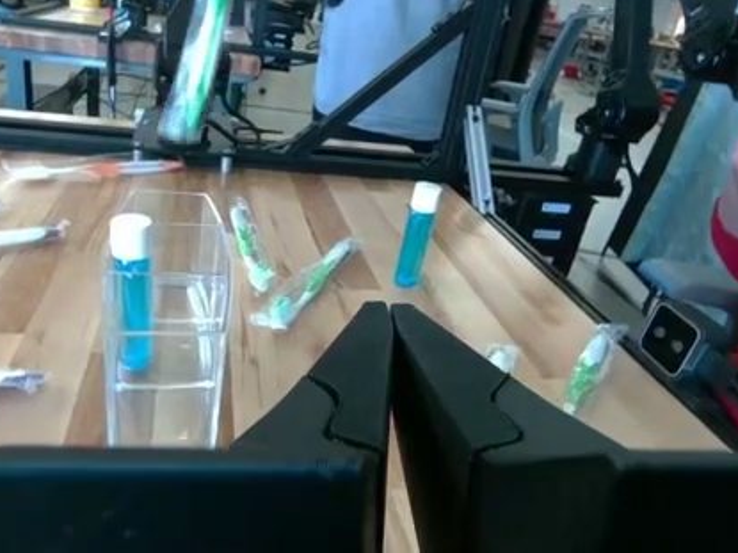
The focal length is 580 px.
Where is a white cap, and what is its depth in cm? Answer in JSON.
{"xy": [128, 226], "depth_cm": 35.2}
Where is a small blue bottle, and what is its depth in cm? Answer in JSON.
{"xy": [425, 194], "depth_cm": 52.6}
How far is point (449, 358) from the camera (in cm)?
8.1
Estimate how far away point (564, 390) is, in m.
0.45
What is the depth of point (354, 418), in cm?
6.4
